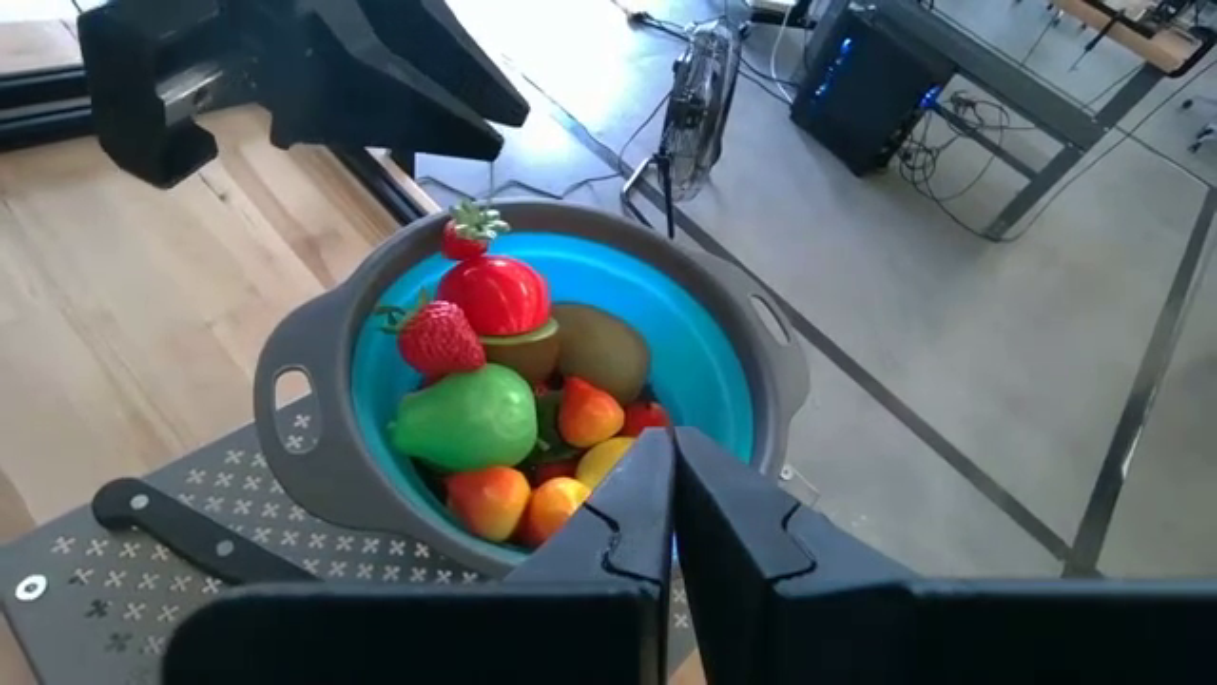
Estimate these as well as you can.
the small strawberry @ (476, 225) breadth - 0.032 m
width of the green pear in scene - 0.040 m
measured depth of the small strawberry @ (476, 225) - 0.292 m
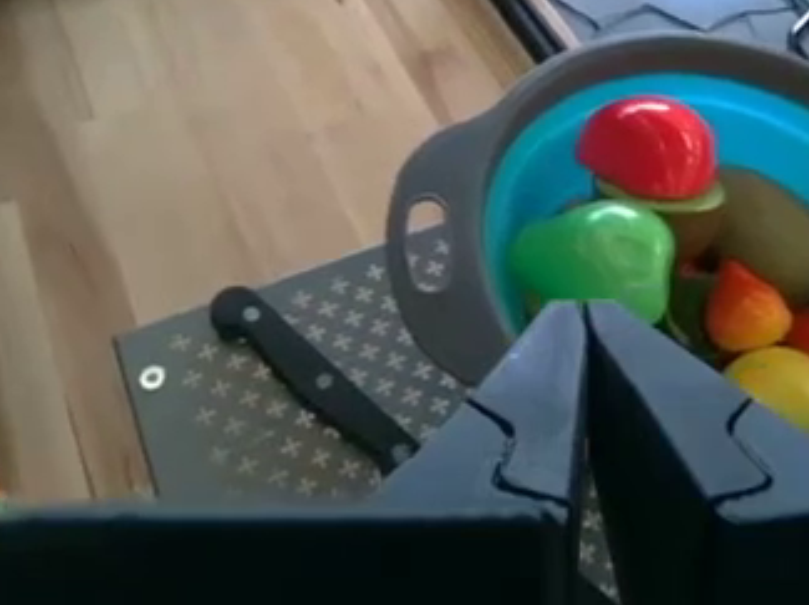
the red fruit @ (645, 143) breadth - 0.053 m
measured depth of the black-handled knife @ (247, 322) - 0.307 m
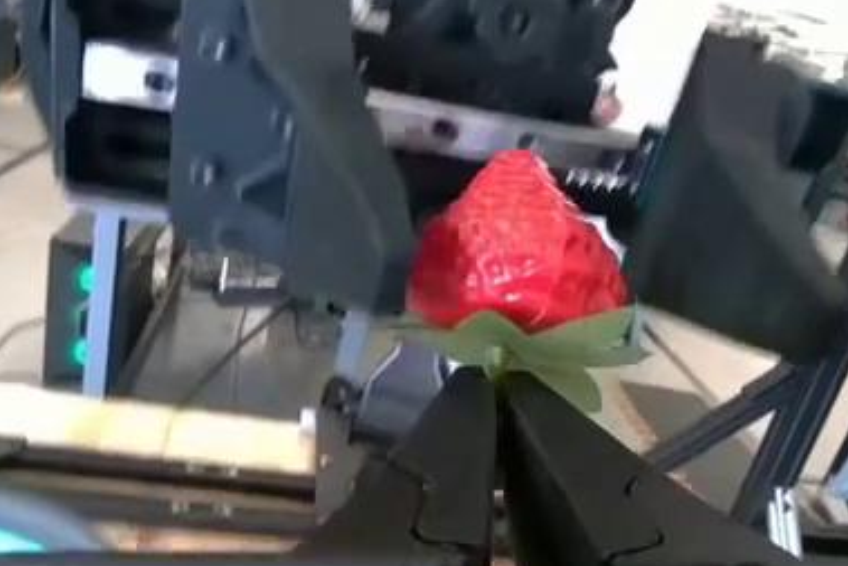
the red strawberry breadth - 0.030 m
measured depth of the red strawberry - 0.115 m
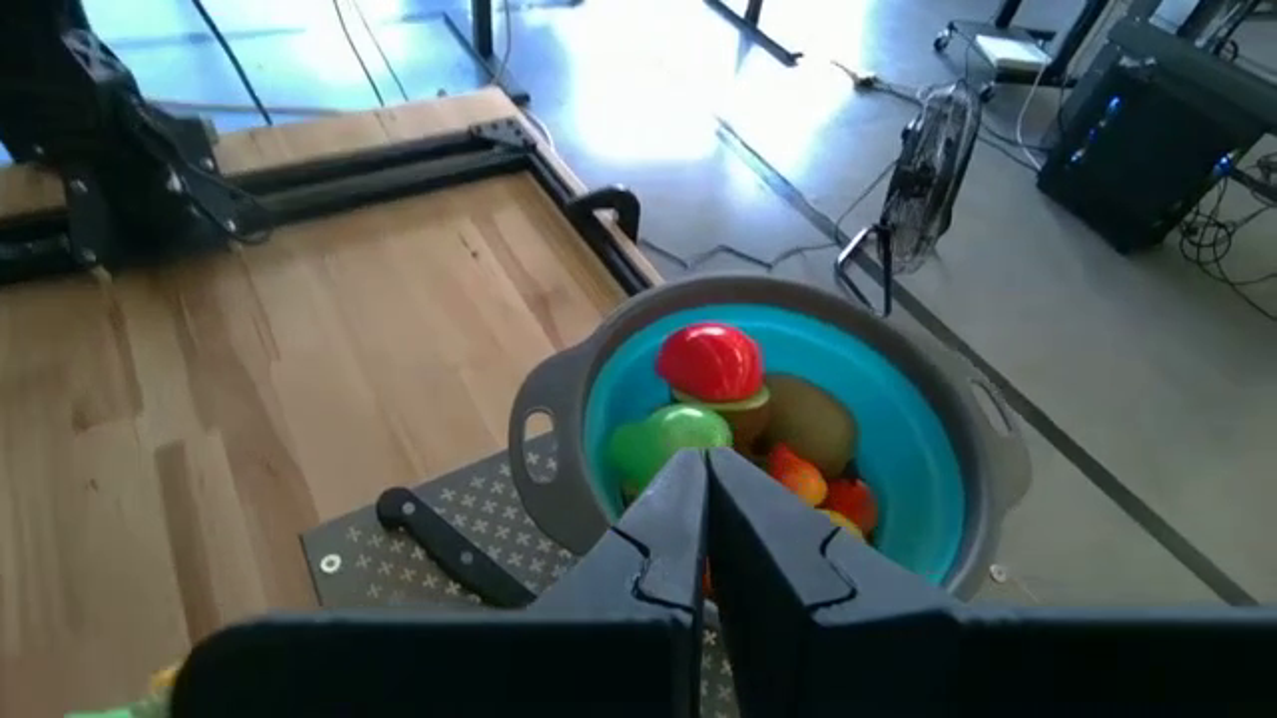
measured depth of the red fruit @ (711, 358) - 0.319 m
